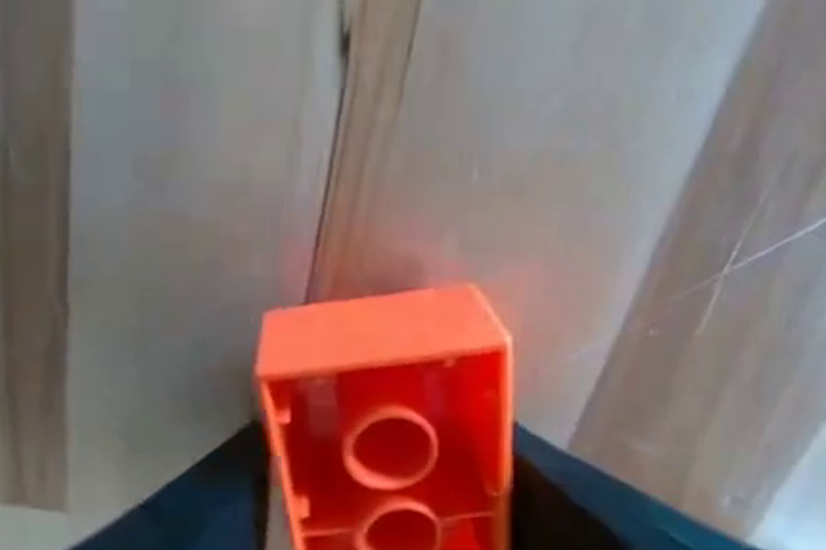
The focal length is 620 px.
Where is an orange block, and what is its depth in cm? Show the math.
Location: (386, 366)
Edges: (287, 492), (510, 480)
Apparent size = sqrt((510 - 287)^2 + (492 - 480)^2) = 223 px
Real size ≈ 3.1 cm
Depth = focal length * real size / apparent size = 620 * 3.1 / 223 = 8.6 cm
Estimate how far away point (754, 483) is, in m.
0.121
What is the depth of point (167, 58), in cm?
8.4
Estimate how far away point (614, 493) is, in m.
0.077
